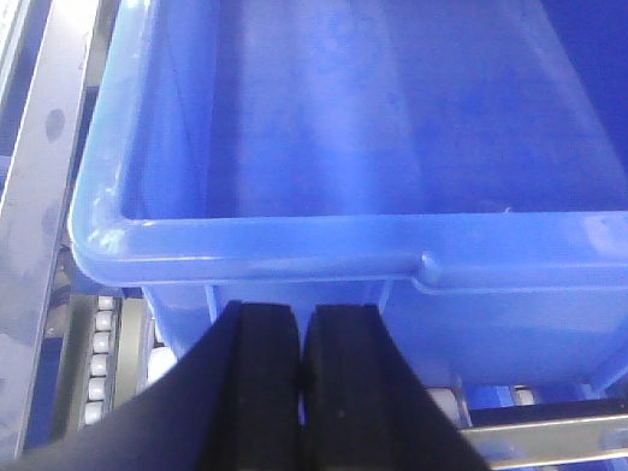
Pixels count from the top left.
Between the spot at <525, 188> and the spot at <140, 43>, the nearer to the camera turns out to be the spot at <140, 43>.
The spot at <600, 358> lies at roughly 32 centimeters from the camera.
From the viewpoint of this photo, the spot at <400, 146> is 46 centimeters away.
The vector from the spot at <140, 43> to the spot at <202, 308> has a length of 12 centimeters.
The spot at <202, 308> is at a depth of 24 centimeters.
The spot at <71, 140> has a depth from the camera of 41 centimeters.
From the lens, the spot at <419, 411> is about 9 centimeters away.
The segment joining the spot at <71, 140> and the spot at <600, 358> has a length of 36 centimeters.
